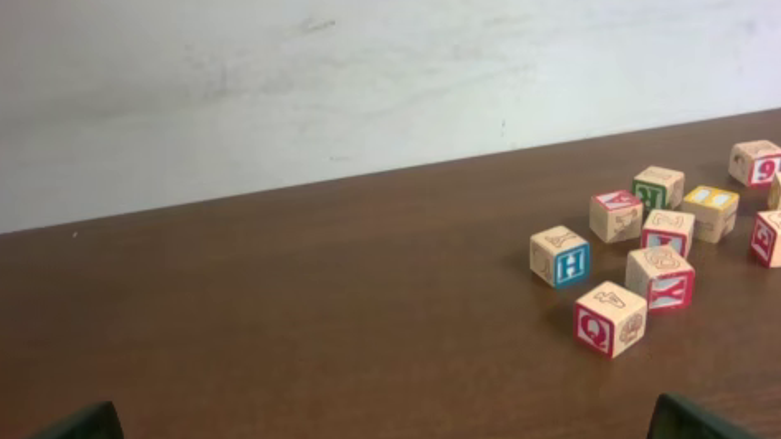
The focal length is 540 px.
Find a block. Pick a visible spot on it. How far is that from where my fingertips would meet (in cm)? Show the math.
Where the fingertips would meet: at (383, 427), depth ≈ 9.5 cm
Block: at (610, 309), depth ≈ 32.2 cm
Forward = object depth - fingertip depth = 32.2 - 9.5 = 22.7 cm
Right of the fingertips ≈ 13.4 cm
Down from the fingertips ≈ 1.0 cm
Distance = √(forward² + right² + down²) = √(22.7² + 13.4² + 1.0²) = 26.4 cm
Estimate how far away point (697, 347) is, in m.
0.326
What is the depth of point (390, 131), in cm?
60.8
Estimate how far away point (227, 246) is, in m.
0.534
